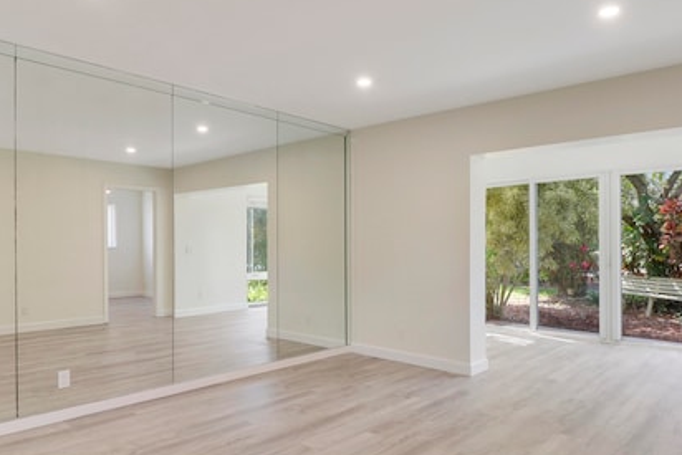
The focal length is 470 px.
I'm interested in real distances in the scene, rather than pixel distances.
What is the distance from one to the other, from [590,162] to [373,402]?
4.67m

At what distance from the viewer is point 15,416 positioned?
3.30 metres

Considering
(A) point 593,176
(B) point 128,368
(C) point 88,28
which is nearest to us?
(C) point 88,28

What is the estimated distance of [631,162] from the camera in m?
6.15

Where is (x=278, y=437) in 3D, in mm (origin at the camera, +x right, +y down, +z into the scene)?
(-425, 1450, 3167)

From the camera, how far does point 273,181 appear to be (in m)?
5.24

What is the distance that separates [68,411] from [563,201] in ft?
20.8

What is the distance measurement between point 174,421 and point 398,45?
3.19 meters

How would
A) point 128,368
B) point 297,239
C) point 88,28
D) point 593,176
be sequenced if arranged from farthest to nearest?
1. point 593,176
2. point 297,239
3. point 128,368
4. point 88,28

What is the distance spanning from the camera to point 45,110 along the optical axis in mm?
3766

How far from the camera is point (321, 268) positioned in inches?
217

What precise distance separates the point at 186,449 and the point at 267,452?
1.74ft

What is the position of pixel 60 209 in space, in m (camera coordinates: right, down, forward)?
(-2.32, -0.14, 3.91)

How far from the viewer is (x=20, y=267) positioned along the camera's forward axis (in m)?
3.53

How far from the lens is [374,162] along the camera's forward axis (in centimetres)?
561

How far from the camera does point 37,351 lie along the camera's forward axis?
356 centimetres

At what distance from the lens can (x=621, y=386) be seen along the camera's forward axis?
4.35 metres

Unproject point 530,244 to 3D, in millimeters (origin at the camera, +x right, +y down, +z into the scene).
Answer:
(2792, 259, 6916)

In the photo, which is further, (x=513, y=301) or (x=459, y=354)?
(x=513, y=301)

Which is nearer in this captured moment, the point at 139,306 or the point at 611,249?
the point at 139,306

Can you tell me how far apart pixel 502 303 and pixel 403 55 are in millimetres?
4909

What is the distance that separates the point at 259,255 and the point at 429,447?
2.78 metres

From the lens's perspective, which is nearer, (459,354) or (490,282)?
(459,354)
